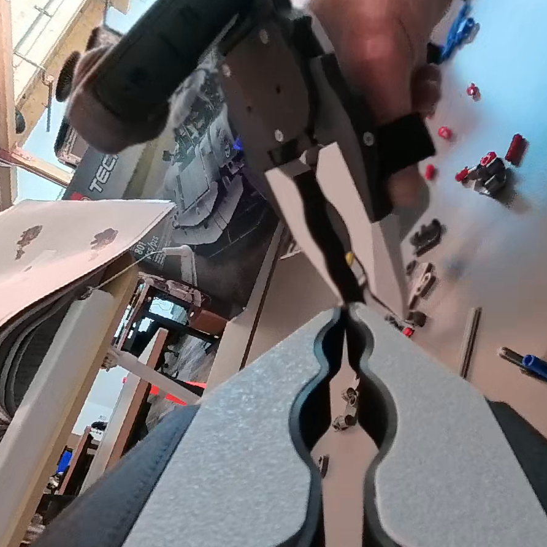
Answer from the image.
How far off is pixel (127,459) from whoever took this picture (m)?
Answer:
Around 0.083 m.
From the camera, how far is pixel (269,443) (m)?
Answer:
Pixel (269,443) sits about 0.083 m away.
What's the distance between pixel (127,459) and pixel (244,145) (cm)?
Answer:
I'd say 23.7 cm.
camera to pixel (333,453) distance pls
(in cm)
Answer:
Approximately 30.4 cm.
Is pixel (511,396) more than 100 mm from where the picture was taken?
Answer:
yes
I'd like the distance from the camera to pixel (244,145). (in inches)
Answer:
It's about 11.7 in away.
